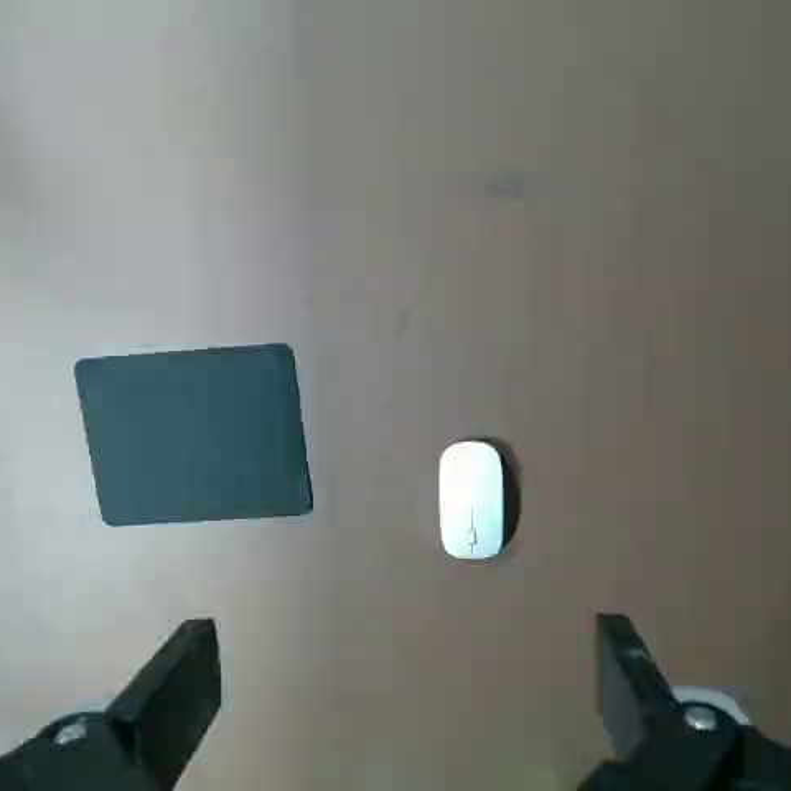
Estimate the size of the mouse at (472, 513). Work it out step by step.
Actual size ≈ 11.2 cm
Endpoints: (472, 440), (472, 559)
Apparent size = 559 - 440 = 119 px
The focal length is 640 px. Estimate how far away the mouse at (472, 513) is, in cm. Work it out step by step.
Depth = focal length · actual size / apparent size = 640 · 11.2 / 119 = 60.2 cm
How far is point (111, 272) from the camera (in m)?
0.570
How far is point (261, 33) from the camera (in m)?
0.528
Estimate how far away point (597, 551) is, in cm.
60.0
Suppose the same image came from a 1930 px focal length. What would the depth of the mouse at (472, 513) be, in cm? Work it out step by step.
Depth = focal length · actual size / apparent size = 1930 · 11.2 / 119 = 181.6 cm
